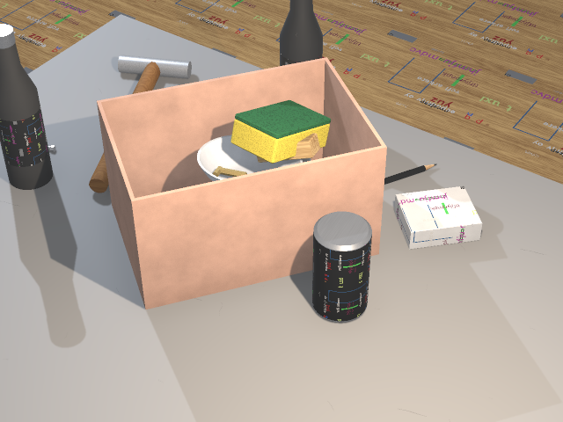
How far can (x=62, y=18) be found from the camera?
3188 millimetres

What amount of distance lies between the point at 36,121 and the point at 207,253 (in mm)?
317

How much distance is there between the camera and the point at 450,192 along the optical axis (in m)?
1.378

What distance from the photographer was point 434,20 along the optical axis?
316.7 centimetres

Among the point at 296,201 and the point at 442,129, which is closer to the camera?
the point at 296,201

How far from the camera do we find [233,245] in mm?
1245

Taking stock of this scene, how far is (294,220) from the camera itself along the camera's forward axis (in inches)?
49.23

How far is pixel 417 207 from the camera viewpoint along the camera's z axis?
4.449 ft

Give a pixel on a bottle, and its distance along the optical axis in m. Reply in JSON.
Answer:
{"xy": [21, 120], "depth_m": 1.361}

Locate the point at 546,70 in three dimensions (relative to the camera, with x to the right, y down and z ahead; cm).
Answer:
(74.0, -39.2, 296.2)

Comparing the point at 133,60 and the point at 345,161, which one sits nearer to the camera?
the point at 345,161

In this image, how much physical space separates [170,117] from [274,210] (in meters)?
0.210

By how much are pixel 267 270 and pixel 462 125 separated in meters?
1.589

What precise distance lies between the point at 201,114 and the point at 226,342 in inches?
12.06

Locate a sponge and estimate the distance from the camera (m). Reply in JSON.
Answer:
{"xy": [278, 129], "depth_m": 1.260}

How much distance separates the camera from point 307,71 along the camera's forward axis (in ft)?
4.481

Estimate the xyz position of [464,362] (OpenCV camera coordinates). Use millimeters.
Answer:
(206, 172, 1200)

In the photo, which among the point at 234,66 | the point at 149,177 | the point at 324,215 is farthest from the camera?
the point at 234,66

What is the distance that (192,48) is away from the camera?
169.8 cm
